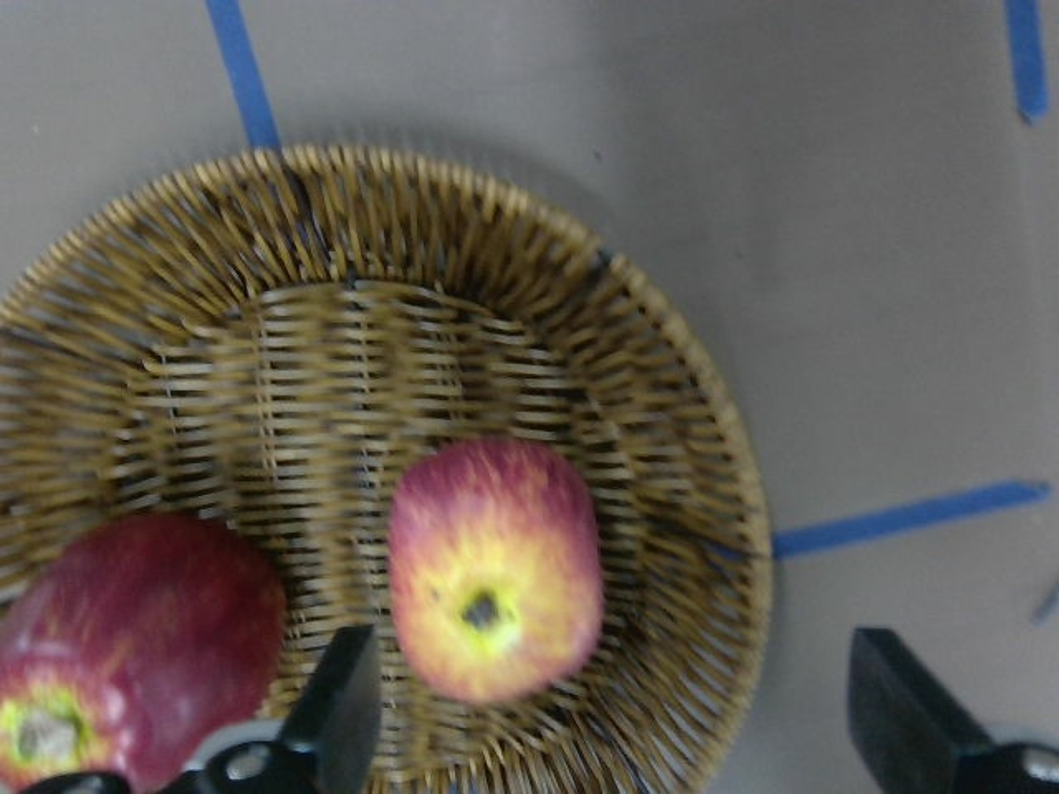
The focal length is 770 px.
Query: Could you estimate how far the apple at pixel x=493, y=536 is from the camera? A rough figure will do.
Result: 0.21 m
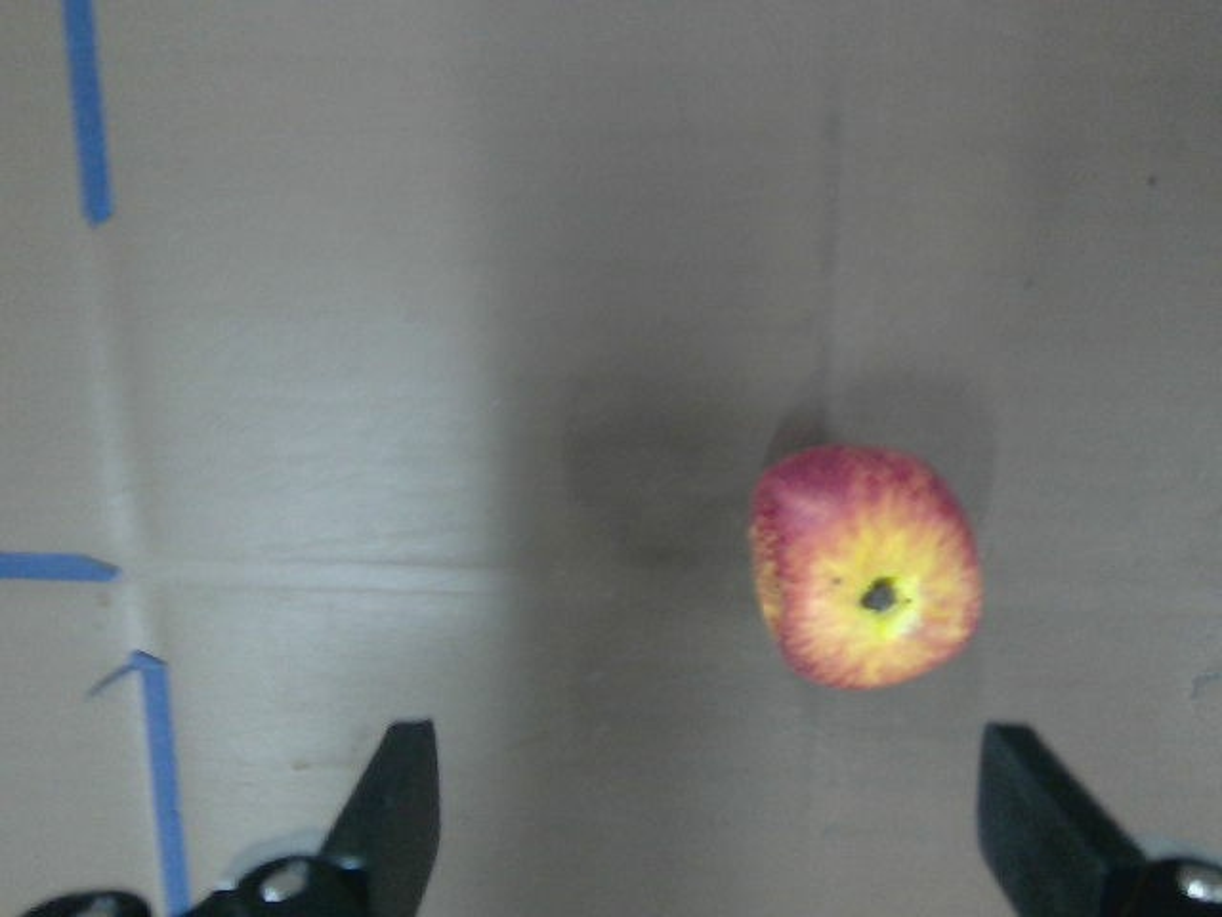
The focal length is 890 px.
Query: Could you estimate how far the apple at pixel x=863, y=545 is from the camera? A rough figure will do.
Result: 0.24 m
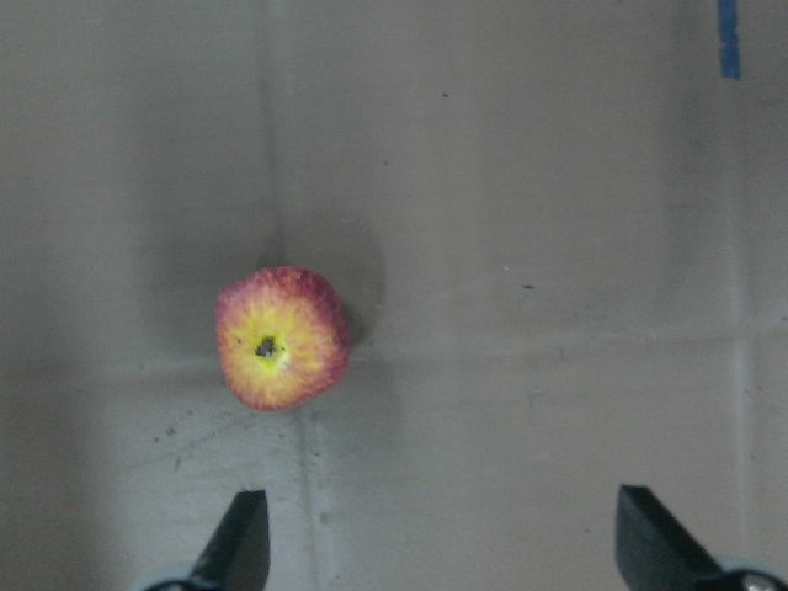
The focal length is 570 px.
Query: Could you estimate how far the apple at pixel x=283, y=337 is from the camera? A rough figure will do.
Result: 0.26 m
